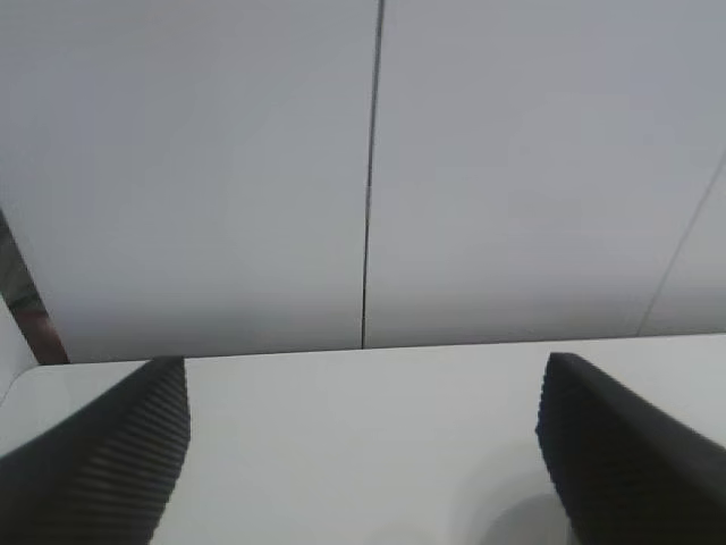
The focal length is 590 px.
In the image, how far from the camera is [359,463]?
60.2 centimetres

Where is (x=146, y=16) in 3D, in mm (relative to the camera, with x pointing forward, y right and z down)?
(504, -190, -206)

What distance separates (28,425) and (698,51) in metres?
0.777

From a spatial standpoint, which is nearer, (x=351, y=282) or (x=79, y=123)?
(x=79, y=123)

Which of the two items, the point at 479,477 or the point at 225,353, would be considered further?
the point at 225,353

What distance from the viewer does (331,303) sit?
74.6cm

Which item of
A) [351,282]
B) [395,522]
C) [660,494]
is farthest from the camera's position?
[351,282]

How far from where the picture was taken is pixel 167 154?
590 millimetres

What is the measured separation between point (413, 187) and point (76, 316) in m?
0.436

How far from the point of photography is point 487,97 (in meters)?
0.583

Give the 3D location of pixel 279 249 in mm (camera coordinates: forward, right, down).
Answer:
(680, -105, -10)

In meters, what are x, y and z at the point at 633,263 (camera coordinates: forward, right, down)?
(0.752, 0.336, 0.008)

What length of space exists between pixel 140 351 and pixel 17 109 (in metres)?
0.340

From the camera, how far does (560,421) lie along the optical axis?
11.3 centimetres

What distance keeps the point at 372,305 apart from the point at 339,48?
33.6 cm

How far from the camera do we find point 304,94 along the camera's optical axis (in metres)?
0.563

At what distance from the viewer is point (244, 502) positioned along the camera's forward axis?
0.566 metres

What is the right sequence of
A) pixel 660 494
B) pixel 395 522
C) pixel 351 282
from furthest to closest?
pixel 351 282
pixel 395 522
pixel 660 494

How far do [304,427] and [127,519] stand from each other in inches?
21.89

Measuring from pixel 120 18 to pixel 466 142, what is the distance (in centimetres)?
34.2

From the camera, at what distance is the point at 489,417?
2.148 ft

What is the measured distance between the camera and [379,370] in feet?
2.290

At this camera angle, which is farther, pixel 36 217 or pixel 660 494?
pixel 36 217
